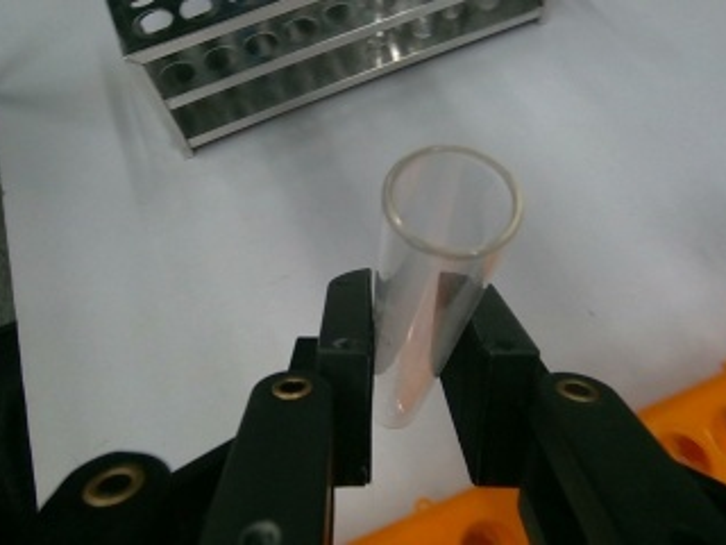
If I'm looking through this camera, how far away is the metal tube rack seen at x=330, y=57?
~285 millimeters
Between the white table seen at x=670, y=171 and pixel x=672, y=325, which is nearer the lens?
pixel x=672, y=325
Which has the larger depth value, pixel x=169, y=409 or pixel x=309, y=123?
pixel x=309, y=123
